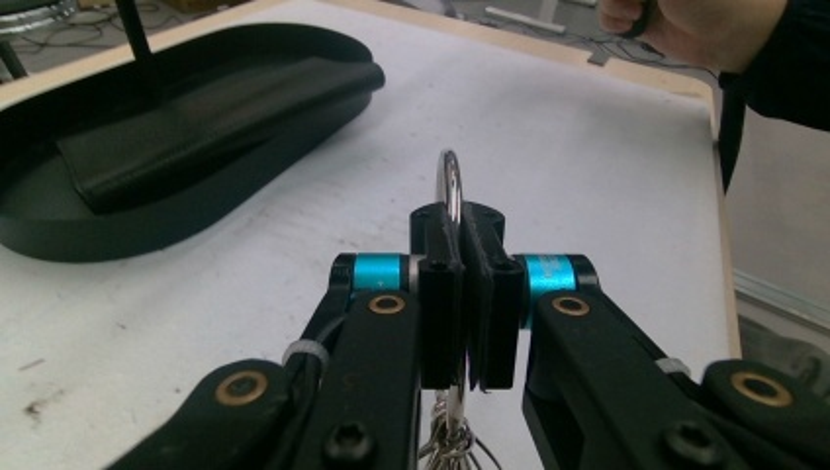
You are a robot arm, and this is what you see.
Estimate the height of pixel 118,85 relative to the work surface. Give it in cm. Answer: roughly 2 centimeters
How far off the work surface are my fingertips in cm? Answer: roughly 9 centimeters
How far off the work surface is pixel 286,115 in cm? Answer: roughly 4 centimeters
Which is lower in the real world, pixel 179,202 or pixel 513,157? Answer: pixel 513,157
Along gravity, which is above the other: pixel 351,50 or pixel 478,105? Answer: pixel 351,50
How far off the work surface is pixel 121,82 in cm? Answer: roughly 2 centimeters
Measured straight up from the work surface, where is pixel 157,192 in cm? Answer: roughly 3 centimeters
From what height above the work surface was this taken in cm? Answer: roughly 18 centimeters
